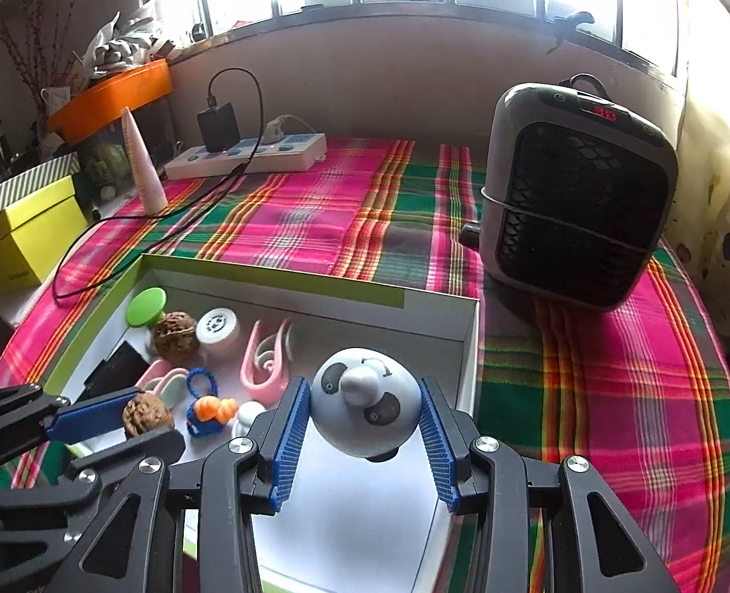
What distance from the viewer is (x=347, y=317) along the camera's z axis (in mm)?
180

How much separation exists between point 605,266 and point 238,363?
223mm

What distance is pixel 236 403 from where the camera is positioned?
14.2cm

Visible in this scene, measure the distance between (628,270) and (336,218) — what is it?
0.228 metres

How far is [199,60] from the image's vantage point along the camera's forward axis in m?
0.396

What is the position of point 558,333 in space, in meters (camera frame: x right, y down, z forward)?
(0.121, 0.022, 0.169)

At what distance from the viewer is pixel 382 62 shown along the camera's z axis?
374mm

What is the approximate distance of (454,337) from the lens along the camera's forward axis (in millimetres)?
167

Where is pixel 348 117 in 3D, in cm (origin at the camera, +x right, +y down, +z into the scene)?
(-2.6, -28.8, 44.7)

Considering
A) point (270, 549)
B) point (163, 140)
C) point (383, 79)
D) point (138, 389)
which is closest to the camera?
point (270, 549)

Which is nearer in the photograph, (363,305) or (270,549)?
(270,549)

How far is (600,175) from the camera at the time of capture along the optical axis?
117 millimetres

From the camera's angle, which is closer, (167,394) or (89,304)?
(167,394)

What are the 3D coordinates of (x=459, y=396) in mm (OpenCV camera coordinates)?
(47, 49, 144)

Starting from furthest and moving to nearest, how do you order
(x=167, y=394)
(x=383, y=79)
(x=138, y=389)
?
1. (x=383, y=79)
2. (x=167, y=394)
3. (x=138, y=389)

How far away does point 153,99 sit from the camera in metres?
0.382

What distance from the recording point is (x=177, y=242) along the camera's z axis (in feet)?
0.877

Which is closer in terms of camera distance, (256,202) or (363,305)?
(363,305)

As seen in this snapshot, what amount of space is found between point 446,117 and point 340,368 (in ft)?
1.445

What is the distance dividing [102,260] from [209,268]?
0.717ft

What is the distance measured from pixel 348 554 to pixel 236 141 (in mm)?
480

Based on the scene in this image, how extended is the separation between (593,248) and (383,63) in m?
0.409

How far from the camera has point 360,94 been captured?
1.370 ft
